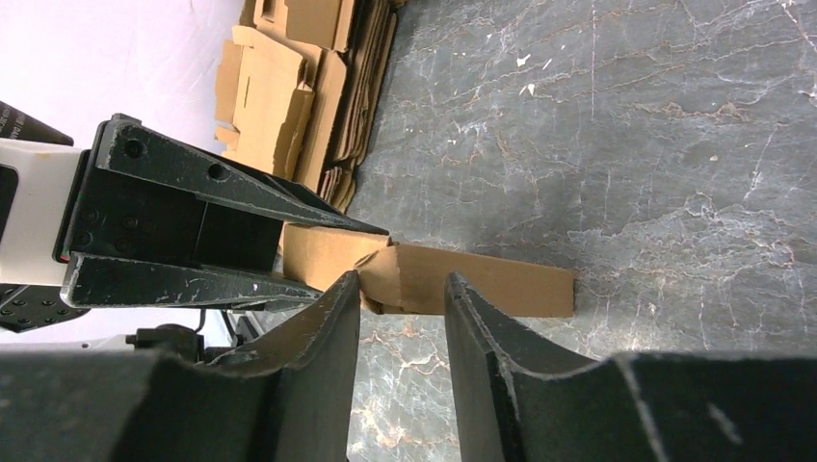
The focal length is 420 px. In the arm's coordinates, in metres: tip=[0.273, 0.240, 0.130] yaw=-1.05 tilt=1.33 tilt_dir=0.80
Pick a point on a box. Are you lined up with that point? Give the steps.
Box: pixel (404, 269)
Going straight down, the gripper lands at: (418, 281)
Gap right in the picture ≈ 0.001 m
Gap up in the picture ≈ 0.003 m
Picture right, in the arm's axes = (cos(yaw), sin(yaw)) = (cos(-1.05), sin(-1.05)) = (0.498, -0.867)
Picture up, in the arm's axes = (-sin(yaw), cos(yaw)) = (0.867, 0.498)
Move = gap right * picture right + gap up * picture up = 0.001 * (0.498, -0.867) + 0.003 * (0.867, 0.498) = (0.003, 0.001) m
New position = tip + move = (0.273, 0.240) + (0.003, 0.001) = (0.276, 0.241) m
Length of the move = sqrt(0.003^2 + 0.001^2) = 0.003 m
Lined up (within 0.02 m)? 0.003 < 0.02, so yes
